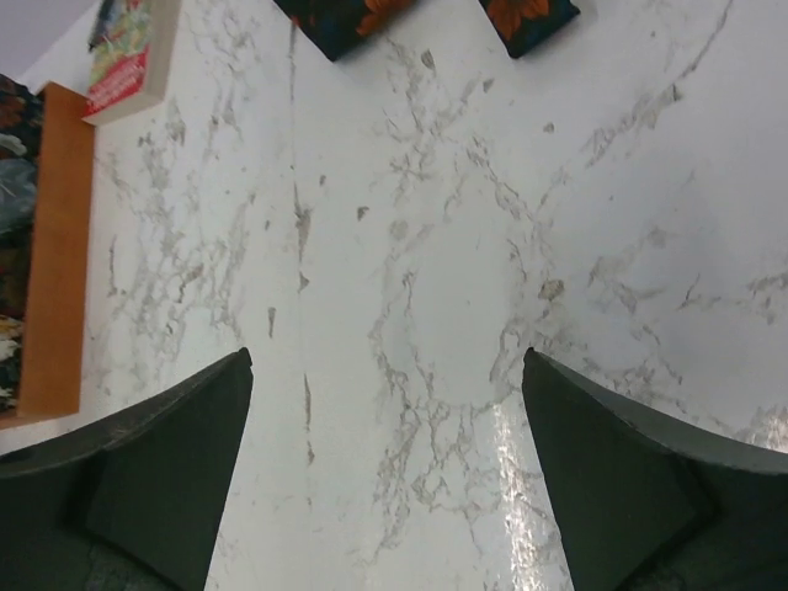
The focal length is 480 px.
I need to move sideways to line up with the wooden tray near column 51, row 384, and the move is 30.9 cm to the left.
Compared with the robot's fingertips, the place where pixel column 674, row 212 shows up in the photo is higher.
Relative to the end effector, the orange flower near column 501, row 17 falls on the right.
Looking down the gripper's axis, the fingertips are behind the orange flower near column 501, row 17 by 18.0 cm.
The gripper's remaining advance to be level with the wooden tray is 14.3 cm.
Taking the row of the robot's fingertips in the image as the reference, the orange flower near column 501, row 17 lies above it.
